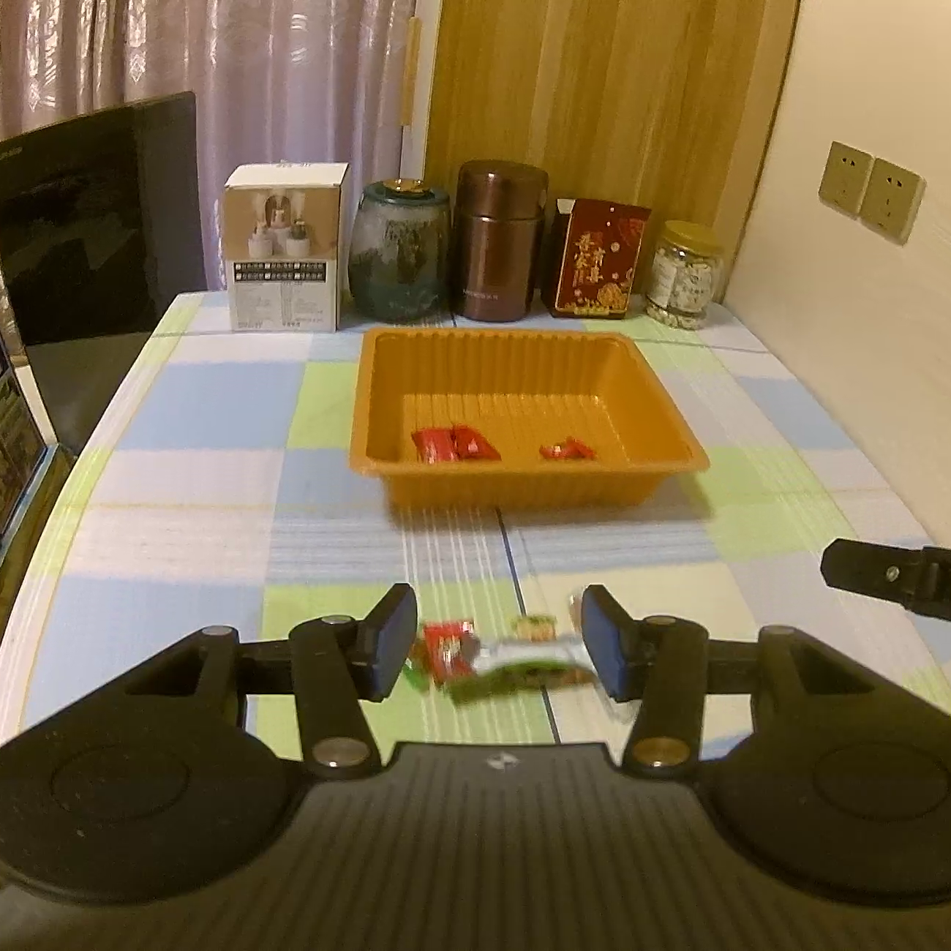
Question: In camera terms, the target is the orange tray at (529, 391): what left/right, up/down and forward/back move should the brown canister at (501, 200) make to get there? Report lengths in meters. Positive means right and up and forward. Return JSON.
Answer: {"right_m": 0.029, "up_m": -0.232, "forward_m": -0.026}

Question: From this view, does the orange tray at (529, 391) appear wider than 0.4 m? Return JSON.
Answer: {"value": false}

